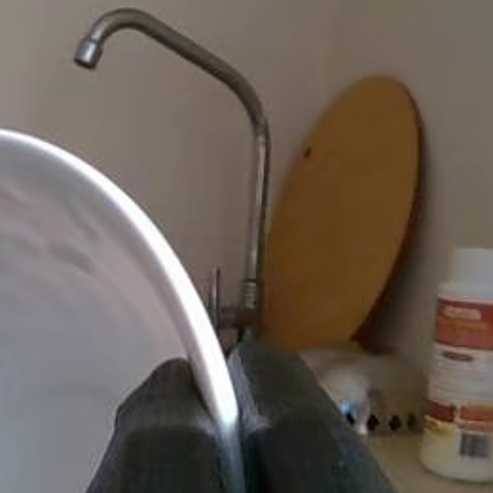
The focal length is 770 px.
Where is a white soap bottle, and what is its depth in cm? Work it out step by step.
Pixel: (480, 300)
Edges: (463, 478), (487, 250)
Size in pixels = √((487 - 463)² + (478 - 250)²) = 229 px
Real size ≈ 13.5 cm
Distance = focal length × real size / size in pixels = 770 × 13.5 / 229 = 45.4 cm
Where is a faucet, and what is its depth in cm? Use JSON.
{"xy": [126, 18], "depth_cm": 70.0}
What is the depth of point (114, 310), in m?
0.132
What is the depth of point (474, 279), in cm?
44.8
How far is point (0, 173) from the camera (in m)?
0.126
